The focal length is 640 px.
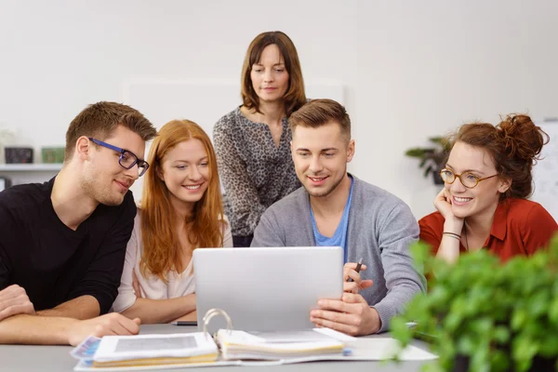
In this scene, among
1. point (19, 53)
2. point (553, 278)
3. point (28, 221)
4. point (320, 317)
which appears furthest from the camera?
point (19, 53)

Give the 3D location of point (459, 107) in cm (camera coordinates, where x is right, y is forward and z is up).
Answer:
(134, 475, 58)

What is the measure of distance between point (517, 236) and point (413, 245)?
1676 millimetres

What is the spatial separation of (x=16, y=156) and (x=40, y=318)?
2.87 metres

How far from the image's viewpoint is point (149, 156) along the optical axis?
95.0 inches

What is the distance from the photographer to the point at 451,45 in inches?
187

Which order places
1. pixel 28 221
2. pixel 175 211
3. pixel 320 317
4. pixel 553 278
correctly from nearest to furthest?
pixel 553 278 < pixel 320 317 < pixel 28 221 < pixel 175 211

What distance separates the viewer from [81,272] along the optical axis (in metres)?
2.05

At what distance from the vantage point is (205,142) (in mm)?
2408

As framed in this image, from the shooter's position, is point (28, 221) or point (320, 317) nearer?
point (320, 317)

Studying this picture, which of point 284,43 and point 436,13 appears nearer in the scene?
point 284,43

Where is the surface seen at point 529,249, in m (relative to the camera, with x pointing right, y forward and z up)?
(0.84, 2.14, -0.21)

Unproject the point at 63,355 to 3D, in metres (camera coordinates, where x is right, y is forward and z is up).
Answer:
(-0.46, 1.38, -0.37)

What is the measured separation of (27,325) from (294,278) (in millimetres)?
663

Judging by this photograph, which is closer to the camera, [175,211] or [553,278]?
[553,278]

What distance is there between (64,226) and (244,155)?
0.97 meters

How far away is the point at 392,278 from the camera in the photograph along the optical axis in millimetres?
1918

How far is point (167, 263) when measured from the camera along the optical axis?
90.3 inches

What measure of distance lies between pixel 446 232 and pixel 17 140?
314 centimetres

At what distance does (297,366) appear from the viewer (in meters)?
1.23

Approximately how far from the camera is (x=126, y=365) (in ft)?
3.94

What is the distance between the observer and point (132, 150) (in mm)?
2068

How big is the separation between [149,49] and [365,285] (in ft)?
10.1
